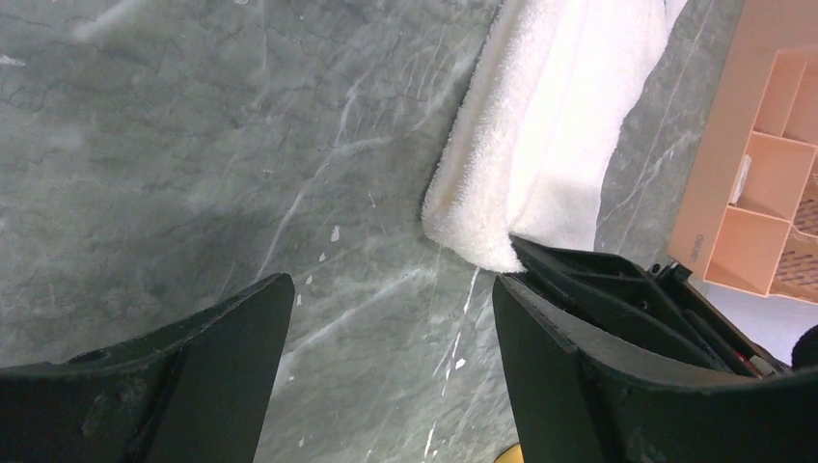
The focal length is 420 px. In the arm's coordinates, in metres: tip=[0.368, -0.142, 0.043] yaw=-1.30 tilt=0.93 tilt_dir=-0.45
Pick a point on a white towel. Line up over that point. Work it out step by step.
White towel: pixel (572, 50)
Spot straight below the gripper: (335, 258)
Error right in the picture ≈ 0.130 m
Error up in the picture ≈ 0.095 m
Picture right, in the arm's axes = (cos(yaw), sin(yaw)) = (cos(-1.30), sin(-1.30)) = (0.267, -0.964)
Picture up, in the arm's axes = (-sin(yaw), cos(yaw)) = (0.964, 0.267)
Move = error right × picture right + error up × picture up = 0.130 × (0.267, -0.964) + 0.095 × (0.964, 0.267) = (0.126, -0.100) m
New position = tip + move = (0.368, -0.142) + (0.126, -0.100) = (0.494, -0.242) m
Distance to move = √(0.126² + (-0.100)²) = 0.161 m
Lined up already (within 0.02 m)? 0.161 ≥ 0.02, so no
